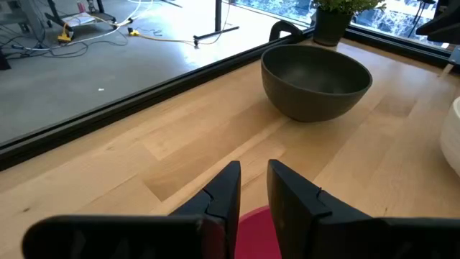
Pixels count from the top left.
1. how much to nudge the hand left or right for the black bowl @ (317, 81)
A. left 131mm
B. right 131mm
B. right 131mm
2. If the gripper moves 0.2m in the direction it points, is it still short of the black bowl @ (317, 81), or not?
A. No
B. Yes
B. Yes
